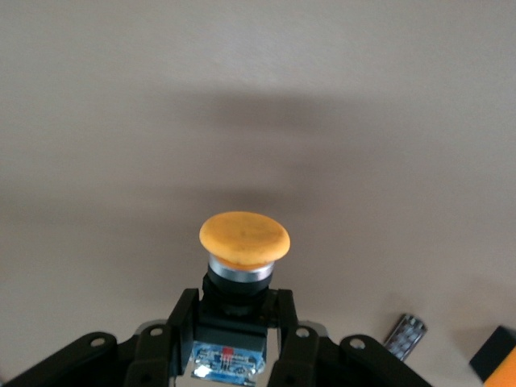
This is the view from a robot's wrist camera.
the orange-yellow-capped button @ <246, 239> width across:
3.9 cm
measured depth of the orange-yellow-capped button @ <246, 239>:
13.1 cm
